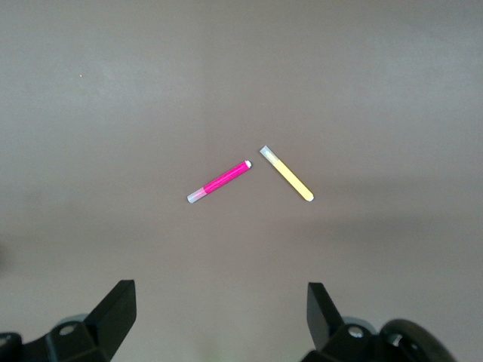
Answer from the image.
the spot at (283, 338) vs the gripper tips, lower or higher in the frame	Lower.
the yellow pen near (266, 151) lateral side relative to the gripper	Right.
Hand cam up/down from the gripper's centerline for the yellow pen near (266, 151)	Up.
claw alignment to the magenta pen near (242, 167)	Right: 13 millimeters / up: 43 millimeters.
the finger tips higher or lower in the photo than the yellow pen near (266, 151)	Lower.
